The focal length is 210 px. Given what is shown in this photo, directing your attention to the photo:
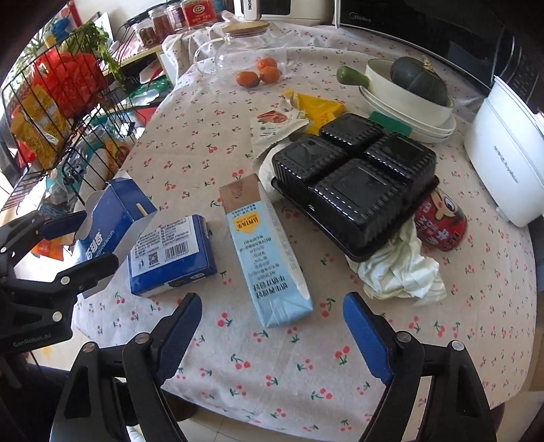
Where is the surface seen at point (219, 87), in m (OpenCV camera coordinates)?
(-0.105, -0.294, 0.317)

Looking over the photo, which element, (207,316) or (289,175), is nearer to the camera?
(289,175)

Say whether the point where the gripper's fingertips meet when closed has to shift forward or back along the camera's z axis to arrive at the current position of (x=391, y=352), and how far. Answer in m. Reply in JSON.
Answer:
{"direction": "back", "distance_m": 0.068}

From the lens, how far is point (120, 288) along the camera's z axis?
0.188 m

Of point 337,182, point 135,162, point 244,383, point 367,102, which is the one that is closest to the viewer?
point 337,182

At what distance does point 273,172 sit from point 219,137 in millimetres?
123

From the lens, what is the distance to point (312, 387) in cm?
14.5

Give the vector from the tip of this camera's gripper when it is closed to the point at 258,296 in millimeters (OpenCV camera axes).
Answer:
(-11, 2, 5)

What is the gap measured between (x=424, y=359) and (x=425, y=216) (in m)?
0.131

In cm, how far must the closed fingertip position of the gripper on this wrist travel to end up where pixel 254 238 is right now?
4.4

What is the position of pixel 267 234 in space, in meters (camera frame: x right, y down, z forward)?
(-0.005, -0.003, 0.148)

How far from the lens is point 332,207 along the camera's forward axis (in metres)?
0.125

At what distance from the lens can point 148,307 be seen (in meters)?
0.180

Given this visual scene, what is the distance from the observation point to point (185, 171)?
240 millimetres

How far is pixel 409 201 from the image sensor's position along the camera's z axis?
12.4 cm

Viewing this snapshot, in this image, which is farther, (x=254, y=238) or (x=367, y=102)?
(x=367, y=102)

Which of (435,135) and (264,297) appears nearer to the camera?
(264,297)

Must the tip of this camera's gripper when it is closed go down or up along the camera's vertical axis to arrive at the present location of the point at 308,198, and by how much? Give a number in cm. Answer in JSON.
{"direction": "up", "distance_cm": 6.6}

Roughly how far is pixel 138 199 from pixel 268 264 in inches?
4.44

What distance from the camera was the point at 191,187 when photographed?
0.752 ft

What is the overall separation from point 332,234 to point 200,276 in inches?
4.76

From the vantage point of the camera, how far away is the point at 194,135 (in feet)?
0.873

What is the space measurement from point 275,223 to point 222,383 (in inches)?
5.55

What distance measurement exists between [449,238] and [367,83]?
0.766 ft

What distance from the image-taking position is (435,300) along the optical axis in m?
0.125

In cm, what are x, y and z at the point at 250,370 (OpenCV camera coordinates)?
(-2.0, 11.3, 15.6)

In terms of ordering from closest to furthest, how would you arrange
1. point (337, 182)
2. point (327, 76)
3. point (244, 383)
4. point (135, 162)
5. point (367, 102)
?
point (337, 182) → point (244, 383) → point (367, 102) → point (135, 162) → point (327, 76)
